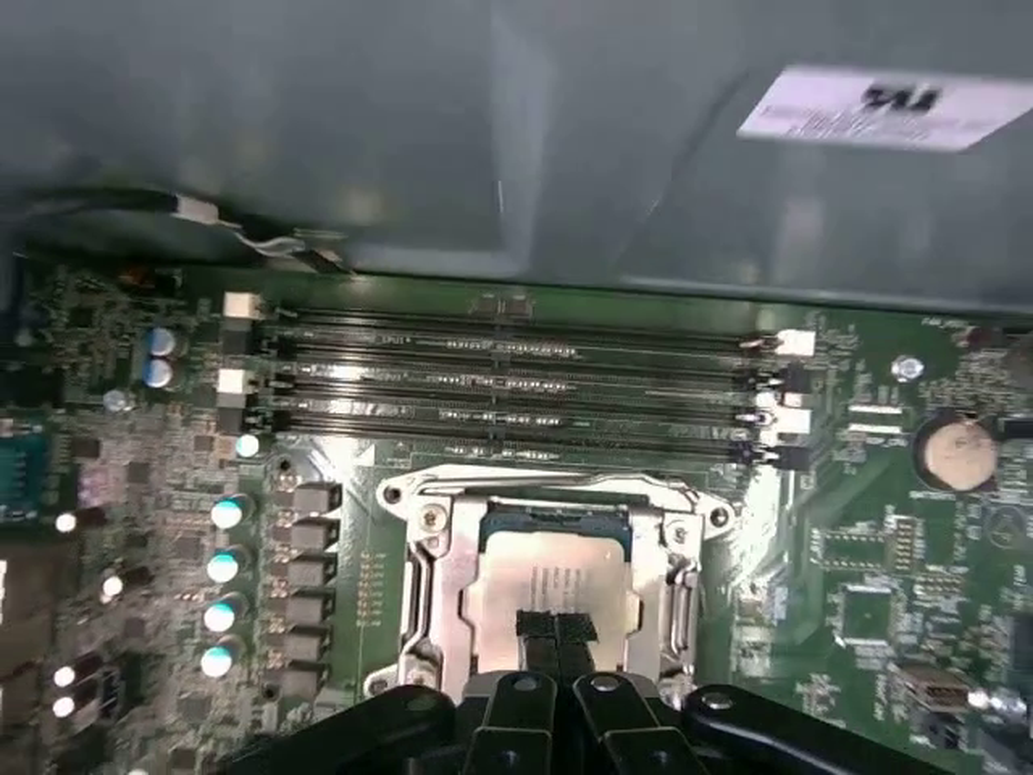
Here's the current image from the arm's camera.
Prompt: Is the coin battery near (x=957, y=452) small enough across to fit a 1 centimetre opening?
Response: no

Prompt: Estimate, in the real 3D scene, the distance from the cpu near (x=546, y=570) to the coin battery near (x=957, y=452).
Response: 12.2 centimetres

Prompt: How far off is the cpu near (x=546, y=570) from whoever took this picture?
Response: 17.8 centimetres

